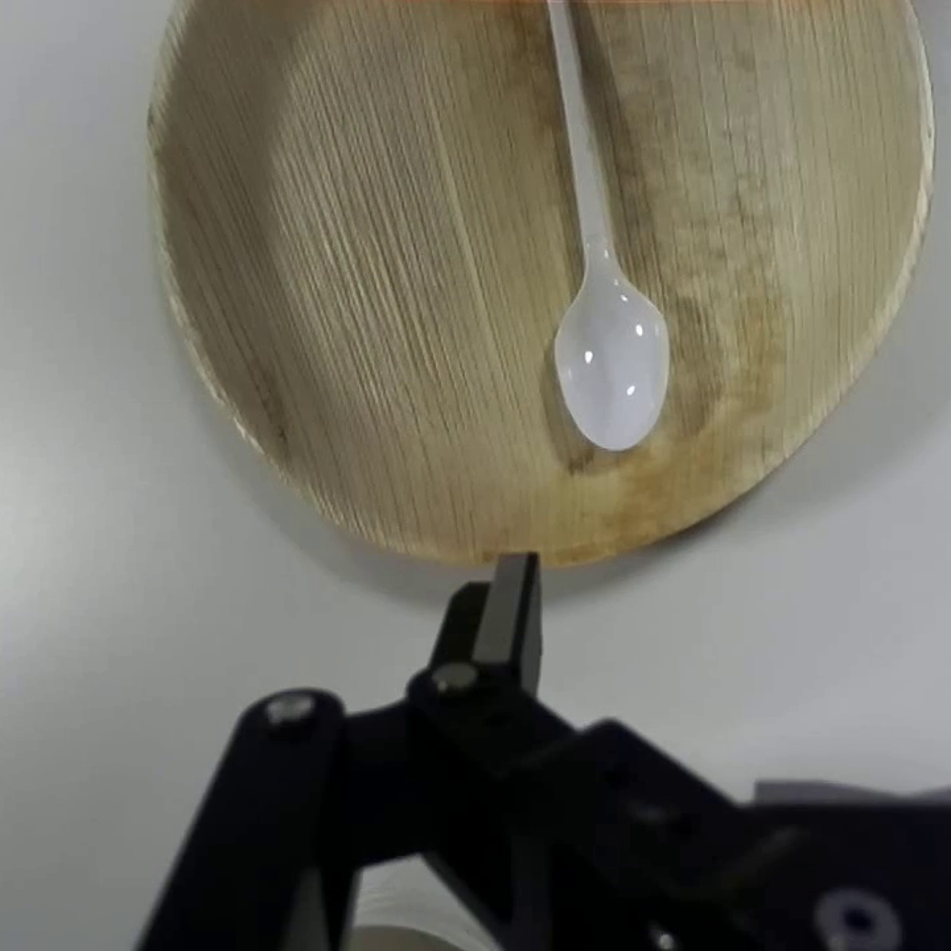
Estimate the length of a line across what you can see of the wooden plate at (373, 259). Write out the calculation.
Real size ≈ 23.7 cm
Opposite edges: (167, 281), (908, 281)
Apparent size = 908 − 167 = 741 px
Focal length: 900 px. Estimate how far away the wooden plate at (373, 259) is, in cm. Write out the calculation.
Depth = focal length × real size / apparent size = 900 × 23.7 / 741 = 28.8 cm
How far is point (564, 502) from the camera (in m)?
0.289
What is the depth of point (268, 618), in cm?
32.4
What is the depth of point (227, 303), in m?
0.307
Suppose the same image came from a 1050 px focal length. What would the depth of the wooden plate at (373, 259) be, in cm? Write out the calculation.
Depth = focal length × real size / apparent size = 1050 × 23.7 / 741 = 33.6 cm
